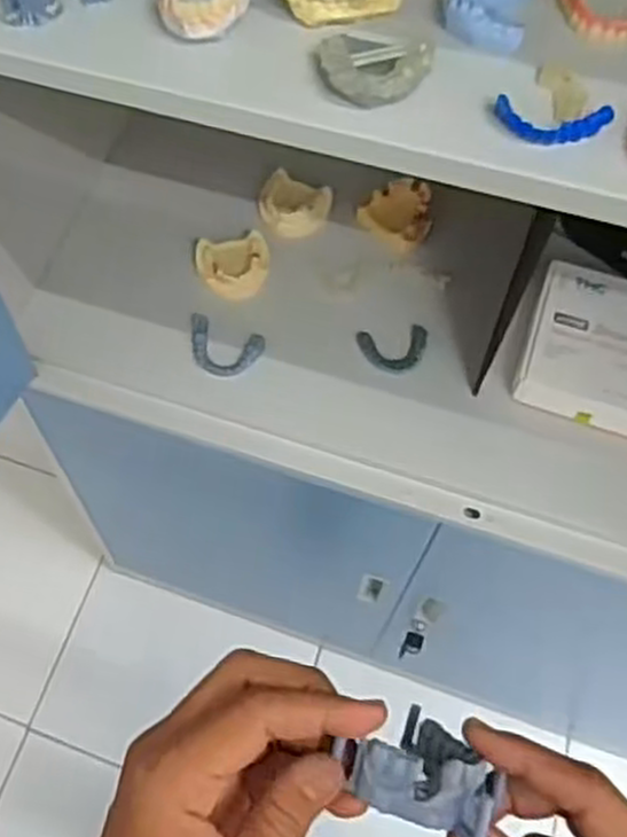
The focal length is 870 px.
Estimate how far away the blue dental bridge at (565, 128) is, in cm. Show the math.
Edges: (491, 107), (614, 119)
Physical span ≈ 6.2 cm
Span in the image = √((614 - 491)² + (119 - 107)²) = 124 px
Depth = focal length · physical span / span in the image = 870 · 6.2 / 124 = 43.5 cm
